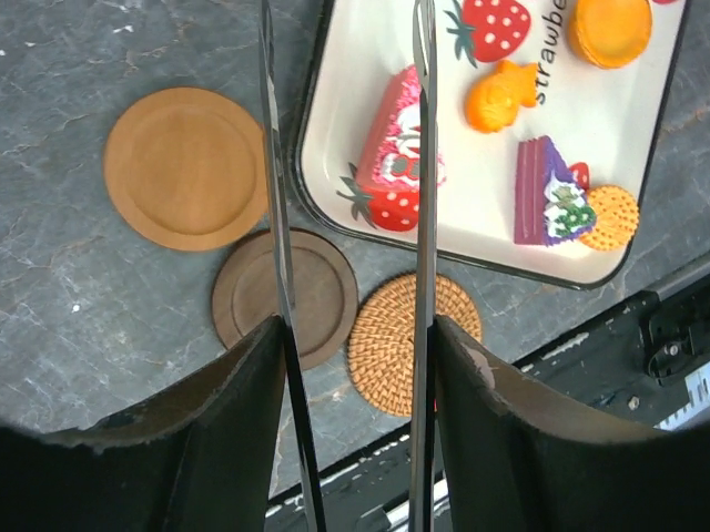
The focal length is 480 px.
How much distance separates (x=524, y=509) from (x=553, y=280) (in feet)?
0.973

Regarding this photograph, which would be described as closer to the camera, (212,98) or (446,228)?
(212,98)

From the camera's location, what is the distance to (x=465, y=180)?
12.69 inches

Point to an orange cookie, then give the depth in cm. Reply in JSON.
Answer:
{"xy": [612, 216], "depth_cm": 34.3}

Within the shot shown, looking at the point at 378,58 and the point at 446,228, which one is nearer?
the point at 378,58

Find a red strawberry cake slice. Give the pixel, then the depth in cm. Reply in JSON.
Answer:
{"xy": [391, 155], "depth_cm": 26.7}

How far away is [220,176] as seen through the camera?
0.887ft

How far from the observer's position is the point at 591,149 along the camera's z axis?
0.352 meters

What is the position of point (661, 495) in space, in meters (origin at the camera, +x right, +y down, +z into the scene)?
(0.026, 0.020, 0.040)

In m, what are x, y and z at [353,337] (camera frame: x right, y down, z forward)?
(-0.001, 0.046, 0.307)

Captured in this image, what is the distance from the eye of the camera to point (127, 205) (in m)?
0.256

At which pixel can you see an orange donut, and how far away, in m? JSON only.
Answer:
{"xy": [609, 28], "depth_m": 0.320}

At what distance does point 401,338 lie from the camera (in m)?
0.317

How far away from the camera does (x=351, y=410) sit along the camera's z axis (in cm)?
31.8

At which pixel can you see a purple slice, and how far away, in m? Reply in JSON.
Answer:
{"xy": [549, 194], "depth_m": 0.304}

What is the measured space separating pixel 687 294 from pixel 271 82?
1.220ft

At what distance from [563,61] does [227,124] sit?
238mm

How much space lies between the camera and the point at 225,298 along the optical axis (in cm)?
27.7

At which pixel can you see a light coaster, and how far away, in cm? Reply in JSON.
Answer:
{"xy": [183, 166], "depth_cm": 26.4}

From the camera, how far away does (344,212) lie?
291 millimetres

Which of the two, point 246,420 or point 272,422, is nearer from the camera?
point 246,420

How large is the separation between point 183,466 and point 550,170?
299 mm

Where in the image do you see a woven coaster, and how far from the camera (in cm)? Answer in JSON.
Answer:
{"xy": [385, 344], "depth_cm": 31.4}
